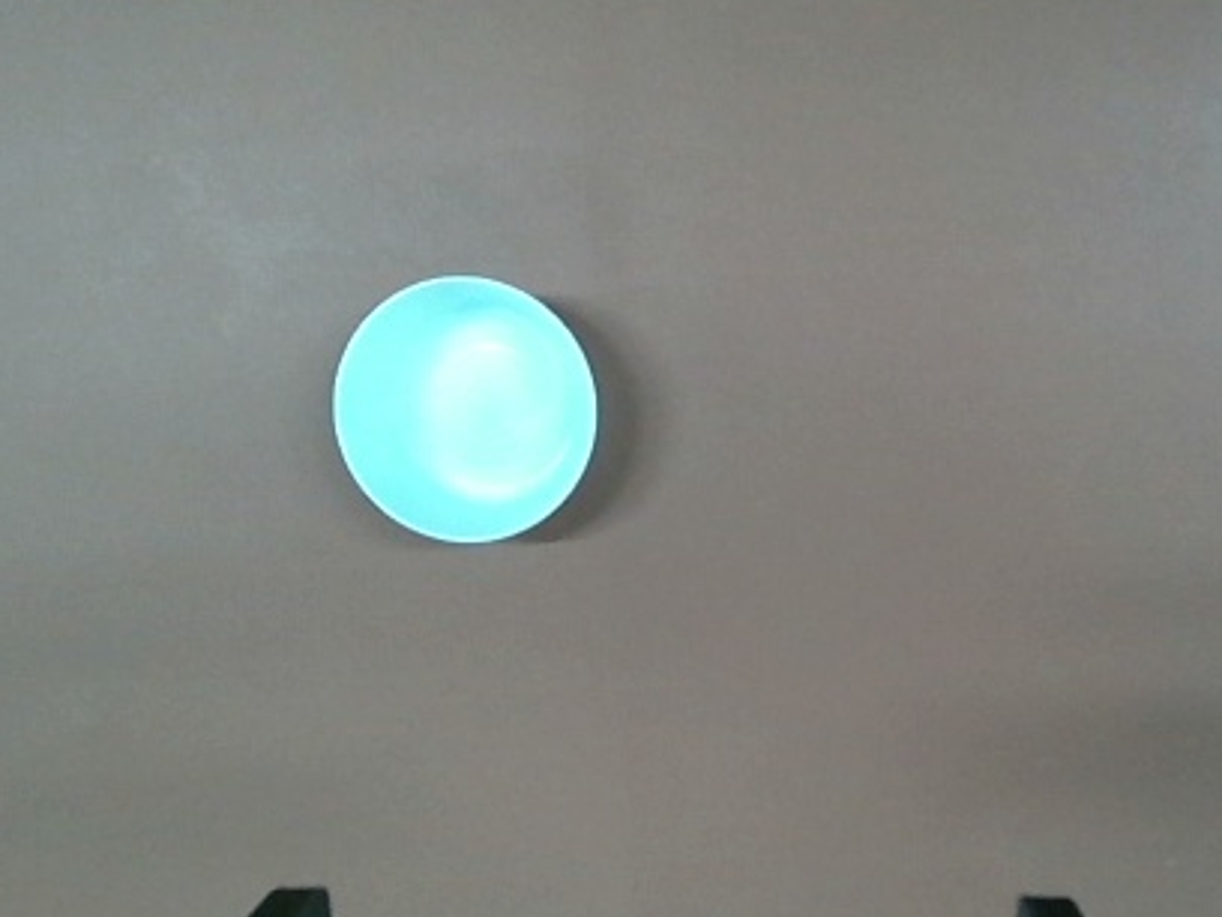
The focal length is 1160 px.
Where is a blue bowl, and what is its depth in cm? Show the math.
Location: (462, 412)
Opposite edges: (333, 410), (597, 410)
Size in the image = 597 - 333 = 264 px
True size ≈ 12.0 cm
Depth = focal length · true size / size in the image = 1160 · 12.0 / 264 = 52.7 cm
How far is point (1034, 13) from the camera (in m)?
0.533
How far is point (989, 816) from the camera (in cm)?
58.2
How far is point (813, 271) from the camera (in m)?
0.550
